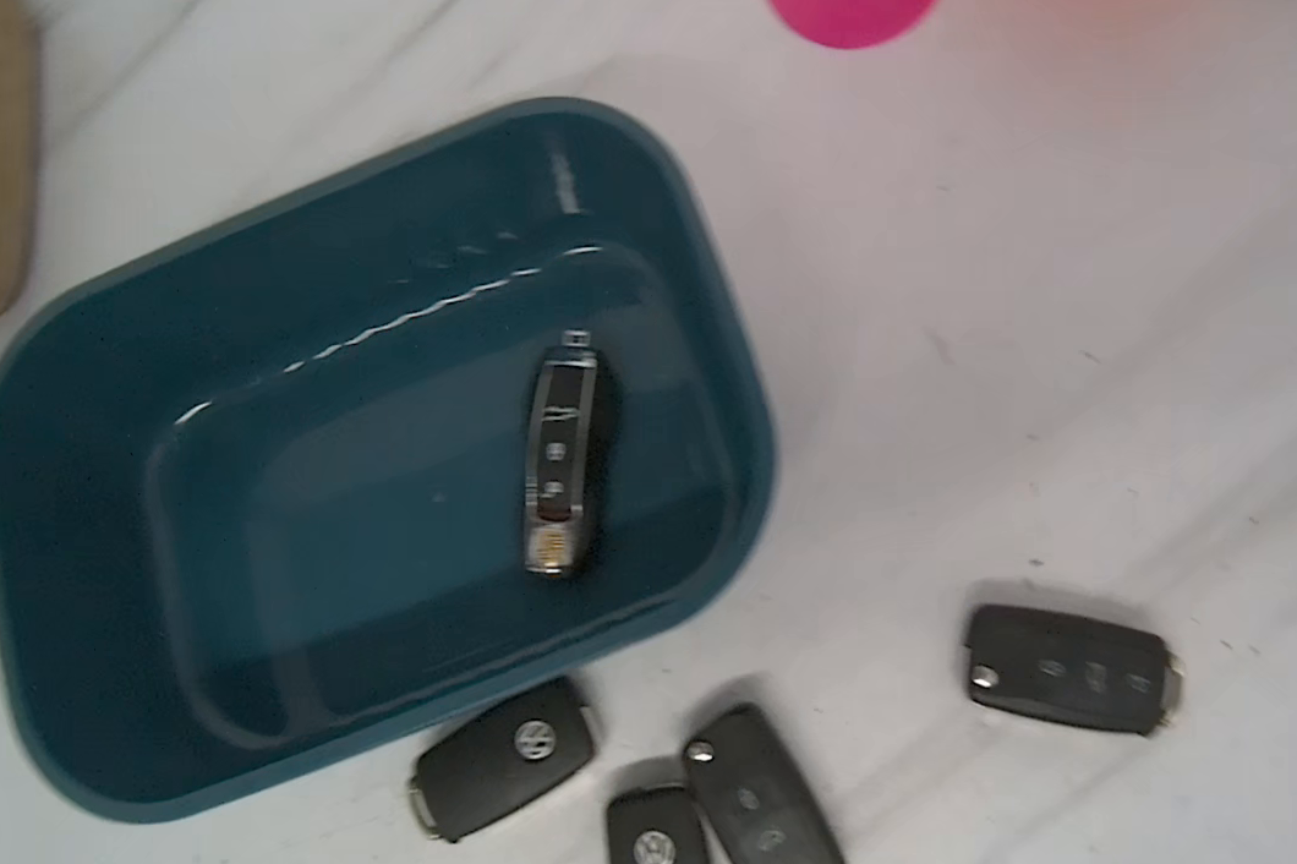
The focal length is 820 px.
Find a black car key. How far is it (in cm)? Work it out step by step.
Position in the image: (753, 792)
Edges: (723, 846), (812, 795)
Apparent size = sqrt((812 - 723)^2 + (846 - 795)^2) = 103 px
Real size ≈ 3.3 cm
Depth = focal length * real size / apparent size = 820 * 3.3 / 103 = 26.3 cm
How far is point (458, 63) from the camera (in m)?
0.344
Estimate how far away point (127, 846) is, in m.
0.305
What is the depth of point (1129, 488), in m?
0.286
